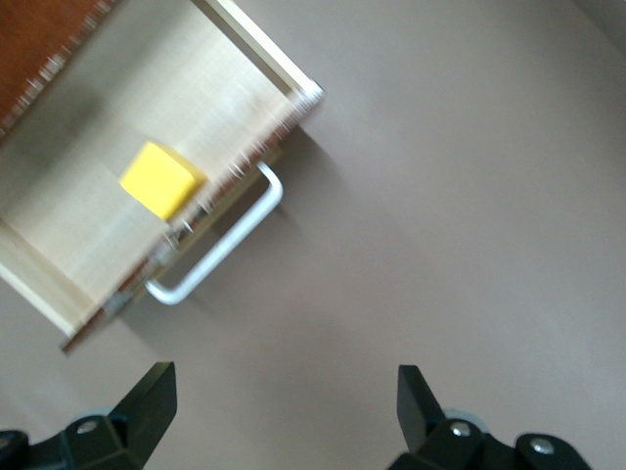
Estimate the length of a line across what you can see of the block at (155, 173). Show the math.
Real span ~ 5.8 cm
Edge pixels: (135, 158), (187, 199)
Span in the image = sqrt((187 - 135)**2 + (199 - 158)**2) = 66 px
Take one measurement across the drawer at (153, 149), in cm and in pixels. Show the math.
Real span ~ 33.0 cm
Edge pixels: (16, 290), (265, 35)
Span in the image = sqrt((265 - 16)**2 + (290 - 35)**2) = 356 px
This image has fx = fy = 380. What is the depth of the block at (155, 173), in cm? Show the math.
Depth = focal length * real span / span in the image = 380 * 5.8 / 66 = 33.4 cm
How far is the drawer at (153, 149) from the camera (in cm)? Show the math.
Depth = focal length * real span / span in the image = 380 * 33.0 / 356 = 35.2 cm
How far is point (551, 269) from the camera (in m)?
0.49
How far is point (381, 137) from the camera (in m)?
0.49
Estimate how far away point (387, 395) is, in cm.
51.8
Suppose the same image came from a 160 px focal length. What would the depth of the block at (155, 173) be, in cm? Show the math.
Depth = focal length * real span / span in the image = 160 * 5.8 / 66 = 14.1 cm
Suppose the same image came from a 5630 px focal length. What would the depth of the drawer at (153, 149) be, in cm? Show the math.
Depth = focal length * real span / span in the image = 5630 * 33.0 / 356 = 521.9 cm
